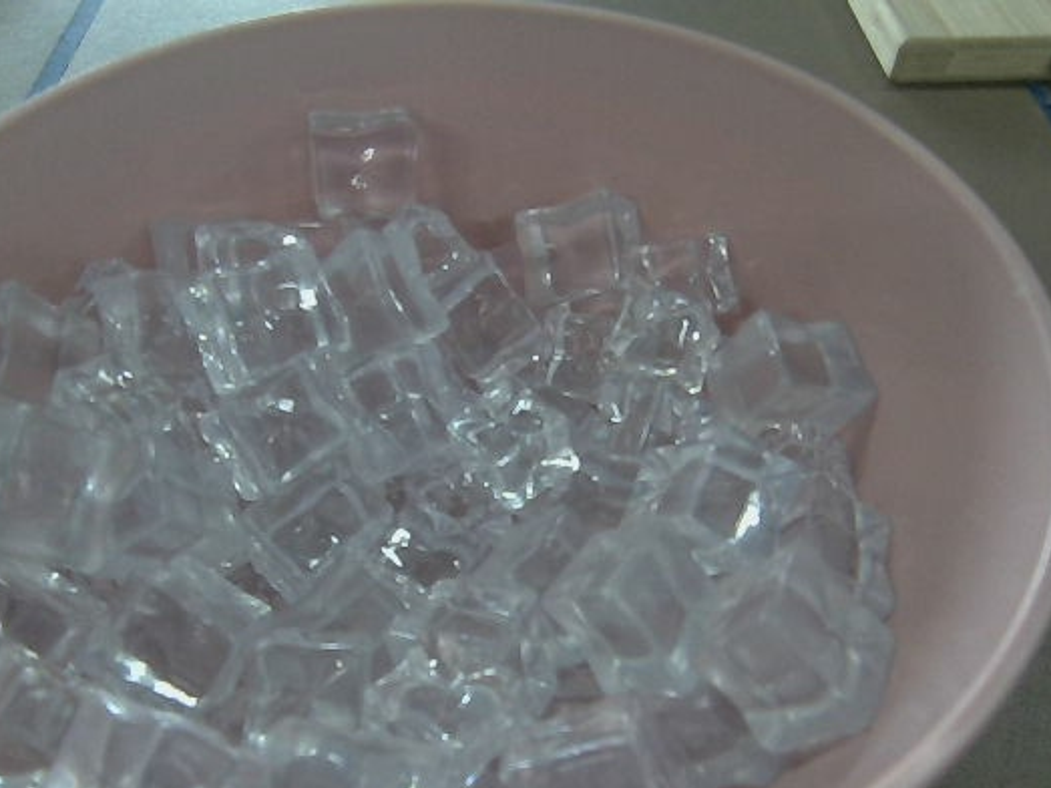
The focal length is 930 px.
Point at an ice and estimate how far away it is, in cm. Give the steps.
Position in the image: (360, 149)
Endpoints: (361, 111), (367, 217)
Size in the image = sqrt((367 - 361)^2 + (217 - 111)^2) = 106 px
Physical size: about 2.4 cm
Distance = focal length * physical size / size in the image = 930 * 2.4 / 106 = 21.1 cm
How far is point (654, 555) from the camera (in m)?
0.163
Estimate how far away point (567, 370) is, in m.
0.197
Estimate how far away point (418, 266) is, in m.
0.199
